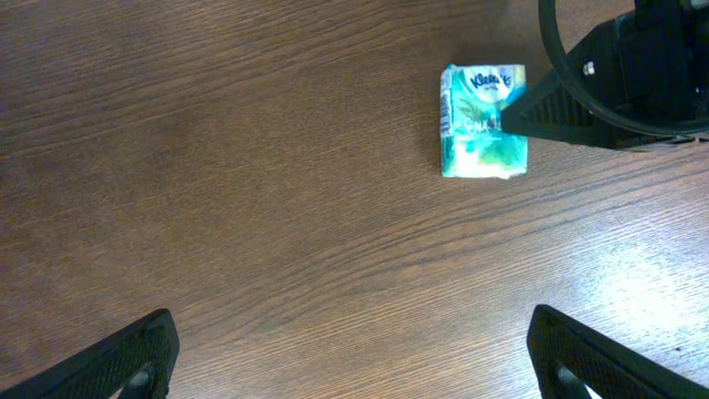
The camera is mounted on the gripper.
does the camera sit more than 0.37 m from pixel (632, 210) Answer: Nope.
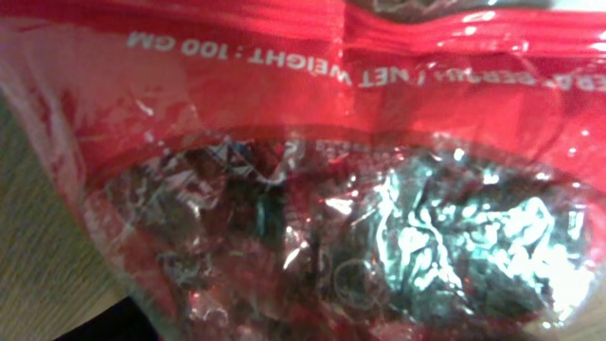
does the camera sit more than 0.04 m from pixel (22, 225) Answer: Yep.
